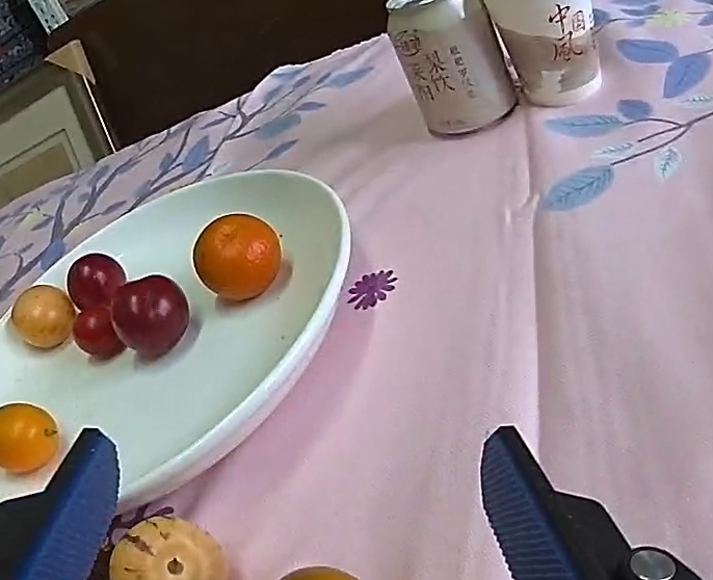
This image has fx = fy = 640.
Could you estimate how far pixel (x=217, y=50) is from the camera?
113.3 cm

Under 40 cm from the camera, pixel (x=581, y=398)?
yes

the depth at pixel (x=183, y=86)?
117.3 cm

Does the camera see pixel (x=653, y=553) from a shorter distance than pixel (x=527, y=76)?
yes

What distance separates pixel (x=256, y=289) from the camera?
32.4 cm

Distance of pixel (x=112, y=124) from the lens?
121.0 cm

